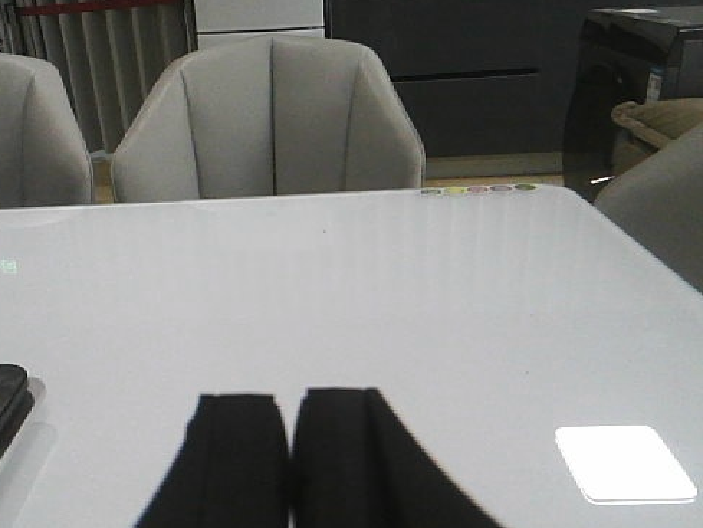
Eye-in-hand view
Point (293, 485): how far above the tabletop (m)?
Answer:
0.207 m
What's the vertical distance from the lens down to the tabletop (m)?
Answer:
0.271 m
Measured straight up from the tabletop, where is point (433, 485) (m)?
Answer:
0.211 m
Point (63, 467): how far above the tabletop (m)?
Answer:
0.000 m
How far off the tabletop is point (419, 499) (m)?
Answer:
0.212 m
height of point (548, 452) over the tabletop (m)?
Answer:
0.000 m
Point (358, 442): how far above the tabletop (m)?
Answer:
0.208 m
